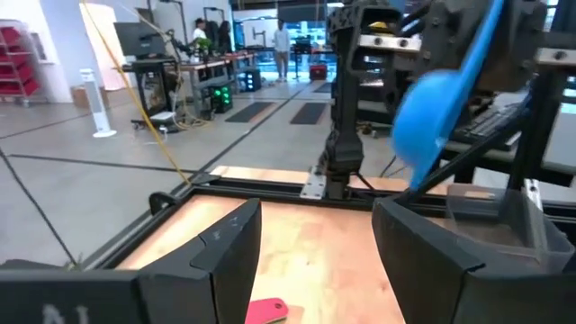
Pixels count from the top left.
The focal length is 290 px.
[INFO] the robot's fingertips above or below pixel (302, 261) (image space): above
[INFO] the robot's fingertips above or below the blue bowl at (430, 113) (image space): below
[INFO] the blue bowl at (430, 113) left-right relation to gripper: right
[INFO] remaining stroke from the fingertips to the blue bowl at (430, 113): 0.046m
